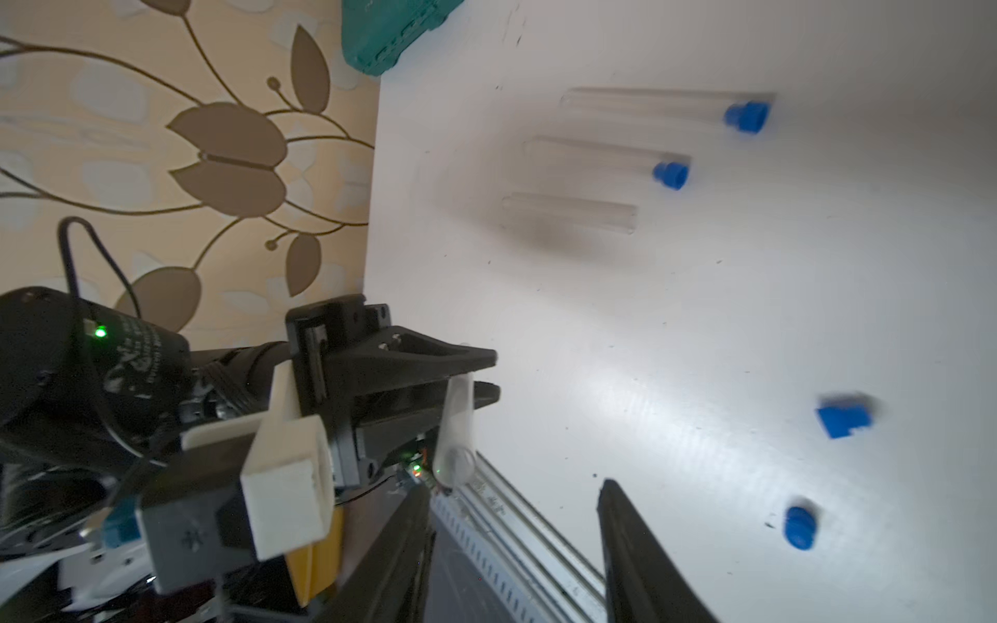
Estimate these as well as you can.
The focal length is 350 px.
Estimate the left/right move needed to align the gripper with the blue stopper at [745, 115].
[a] 14 centimeters left
[b] 14 centimeters right
[b]

Is the gripper going to be short of the blue stopper at [745, 115] even after moving 8 centimeters in the direction it points?
[a] Yes
[b] No
[a]

